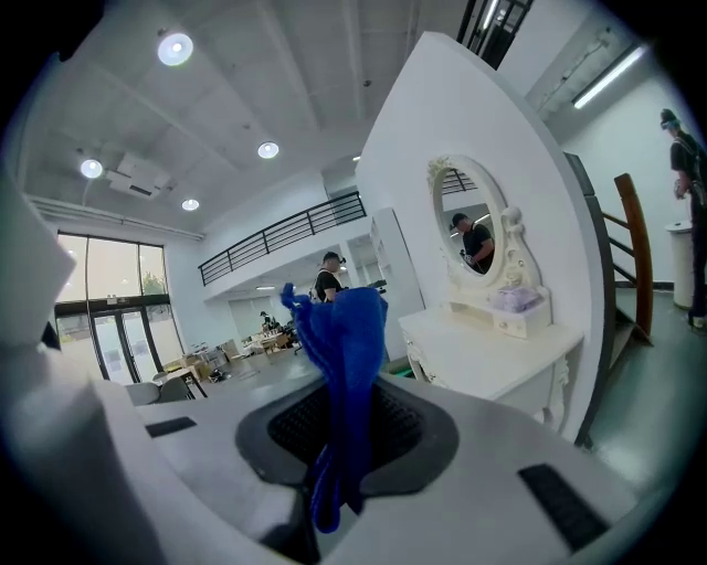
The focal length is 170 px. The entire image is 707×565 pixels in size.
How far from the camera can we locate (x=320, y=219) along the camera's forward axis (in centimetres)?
416.3

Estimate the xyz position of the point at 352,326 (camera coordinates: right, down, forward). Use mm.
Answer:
(0, 21, 89)

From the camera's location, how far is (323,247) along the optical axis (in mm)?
4094

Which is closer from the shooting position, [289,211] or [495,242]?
[495,242]

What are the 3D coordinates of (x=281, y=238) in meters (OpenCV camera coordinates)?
(-1.966, -1.311, 4.238)

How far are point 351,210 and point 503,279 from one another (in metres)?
4.148

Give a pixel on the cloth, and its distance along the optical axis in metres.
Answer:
(341, 353), 0.086 metres

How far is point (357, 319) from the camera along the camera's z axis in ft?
0.298

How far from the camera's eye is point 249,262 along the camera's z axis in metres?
4.275

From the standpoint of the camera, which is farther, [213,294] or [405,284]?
[213,294]

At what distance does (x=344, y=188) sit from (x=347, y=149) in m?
1.150

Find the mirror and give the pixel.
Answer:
(478,237)

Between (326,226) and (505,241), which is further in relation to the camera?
(326,226)

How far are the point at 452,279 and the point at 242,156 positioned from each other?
5256mm

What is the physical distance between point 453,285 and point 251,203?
18.629 feet

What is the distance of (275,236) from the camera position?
13.923ft

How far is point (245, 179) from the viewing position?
3.800 metres

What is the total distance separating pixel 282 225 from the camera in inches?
167.10

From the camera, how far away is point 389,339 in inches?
73.16
